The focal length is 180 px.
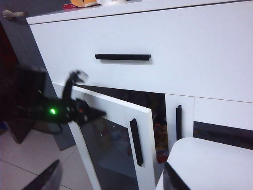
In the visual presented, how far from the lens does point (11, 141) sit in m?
1.846

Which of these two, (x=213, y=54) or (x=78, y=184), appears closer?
(x=213, y=54)

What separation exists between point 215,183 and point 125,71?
0.309m

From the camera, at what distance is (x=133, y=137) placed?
44.0 centimetres

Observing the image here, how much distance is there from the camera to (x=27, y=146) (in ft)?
5.708

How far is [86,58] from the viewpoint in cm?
49.6

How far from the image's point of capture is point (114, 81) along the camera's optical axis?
0.495 meters

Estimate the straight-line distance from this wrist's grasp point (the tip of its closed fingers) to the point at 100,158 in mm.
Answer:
731

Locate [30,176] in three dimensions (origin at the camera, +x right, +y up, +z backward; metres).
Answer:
(-0.774, -0.648, -1.421)

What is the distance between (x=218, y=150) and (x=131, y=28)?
0.336 meters

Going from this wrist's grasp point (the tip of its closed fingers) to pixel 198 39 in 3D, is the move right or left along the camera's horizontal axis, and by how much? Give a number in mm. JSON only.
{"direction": "right", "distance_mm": 142}

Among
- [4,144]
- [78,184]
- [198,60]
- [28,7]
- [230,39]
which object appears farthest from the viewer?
[4,144]

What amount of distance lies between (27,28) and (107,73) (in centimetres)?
80.0

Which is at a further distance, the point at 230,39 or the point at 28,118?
the point at 28,118

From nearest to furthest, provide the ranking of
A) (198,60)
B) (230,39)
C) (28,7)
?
(230,39), (198,60), (28,7)

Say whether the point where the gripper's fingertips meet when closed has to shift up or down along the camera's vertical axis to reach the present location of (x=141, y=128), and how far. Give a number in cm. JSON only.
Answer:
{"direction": "down", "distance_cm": 4.3}

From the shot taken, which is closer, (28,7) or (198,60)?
(198,60)

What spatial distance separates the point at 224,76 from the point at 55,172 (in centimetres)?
35.8

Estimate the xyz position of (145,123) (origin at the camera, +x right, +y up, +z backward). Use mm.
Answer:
(37, -63, -398)

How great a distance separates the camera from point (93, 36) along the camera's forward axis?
0.447 metres

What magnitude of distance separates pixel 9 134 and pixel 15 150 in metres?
0.329

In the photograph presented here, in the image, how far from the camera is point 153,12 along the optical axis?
357mm

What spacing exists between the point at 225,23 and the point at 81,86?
0.425 metres

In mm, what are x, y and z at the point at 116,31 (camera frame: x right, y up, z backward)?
(-28, 145, -413)

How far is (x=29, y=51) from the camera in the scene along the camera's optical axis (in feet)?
3.586

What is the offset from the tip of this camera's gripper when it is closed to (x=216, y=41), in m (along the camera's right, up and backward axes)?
(0.170, 0.134, -0.239)

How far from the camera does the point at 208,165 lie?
0.381 m
